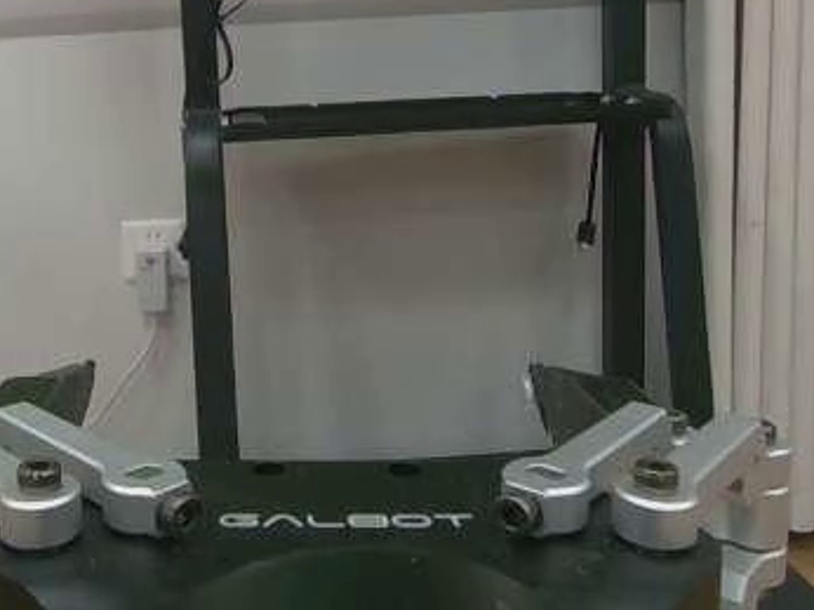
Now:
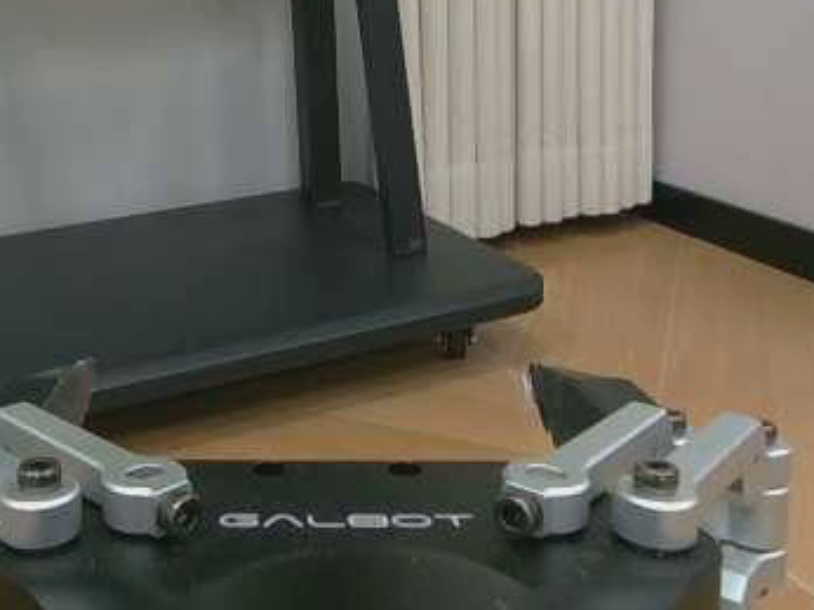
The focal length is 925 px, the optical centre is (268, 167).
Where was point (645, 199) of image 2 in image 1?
out of view
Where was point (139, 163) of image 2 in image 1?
[450, 408]
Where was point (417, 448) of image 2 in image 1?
out of view
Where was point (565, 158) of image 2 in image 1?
out of view
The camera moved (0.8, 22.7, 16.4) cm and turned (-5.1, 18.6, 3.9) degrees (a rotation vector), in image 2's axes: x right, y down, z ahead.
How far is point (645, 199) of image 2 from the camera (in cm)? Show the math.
Same point in image 1: out of view, so can't triangulate
Depth ≈ 127.9 cm
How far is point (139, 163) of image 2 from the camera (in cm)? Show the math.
Same point in image 1: (450, 408)
Lens distortion: small
With the camera's turn undone = (450, 408) rotated by (5.1, -18.6, -3.9) degrees = (159, 316)
Parallax in y = 316 - 163 = 153 px
Pixels from centre = 316 - 167 = 149 px
Depth = (focal length · move down - pixels from centre · move ahead) / parallax = (925 · 22.7 - 149 · 16.4) / 153 = (20997.5 - 2443.6) / 153 = 18553.9 / 153 = 121.3 cm
